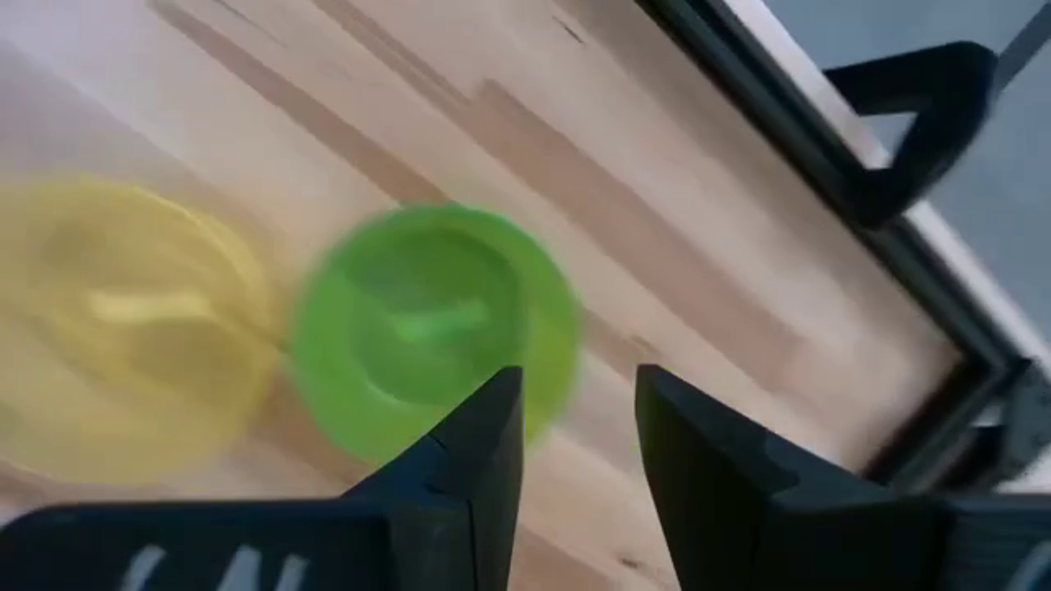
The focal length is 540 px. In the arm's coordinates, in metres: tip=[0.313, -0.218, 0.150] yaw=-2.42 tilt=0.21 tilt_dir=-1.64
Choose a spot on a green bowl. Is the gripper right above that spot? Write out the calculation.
Green bowl: pixel (439, 302)
Spot straight below the gripper: (507, 265)
Gap right in the picture ≈ -0.034 m
Gap up in the picture ≈ -0.018 m
Picture right, in the arm's axes = (cos(yaw), sin(yaw)) = (cos(-2.42), sin(-2.42)) = (-0.751, -0.661)
Picture up, in the arm's axes = (-sin(yaw), cos(yaw)) = (0.661, -0.751)
Move = gap right * picture right + gap up * picture up = -0.034 * (-0.751, -0.661) + (-0.018) * (0.661, -0.751) = (0.014, 0.036) m
New position = tip + move = (0.313, -0.218) + (0.014, 0.036) = (0.327, -0.182) m
Length of the move = sqrt(0.014^2 + 0.036^2) = 0.039 m
Lined up (within 0.02 m)? 0.039 >= 0.02, so no
